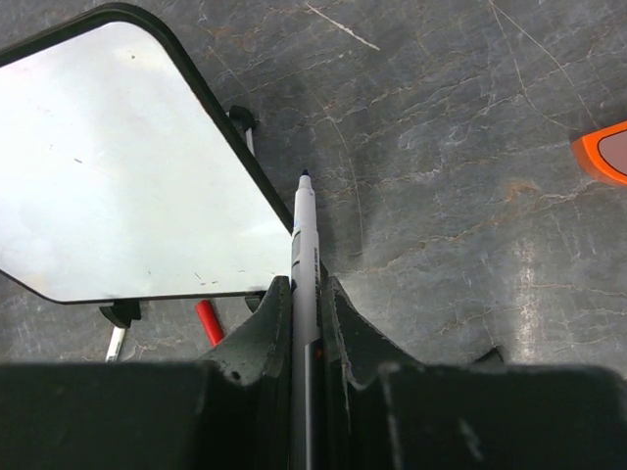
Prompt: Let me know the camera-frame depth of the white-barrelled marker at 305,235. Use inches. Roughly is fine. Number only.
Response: 6

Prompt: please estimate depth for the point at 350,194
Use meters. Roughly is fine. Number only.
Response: 0.31

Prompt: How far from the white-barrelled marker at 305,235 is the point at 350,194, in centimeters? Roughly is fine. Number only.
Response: 16

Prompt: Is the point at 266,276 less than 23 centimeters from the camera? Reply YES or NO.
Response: NO

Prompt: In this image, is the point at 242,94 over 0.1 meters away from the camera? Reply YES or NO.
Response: YES

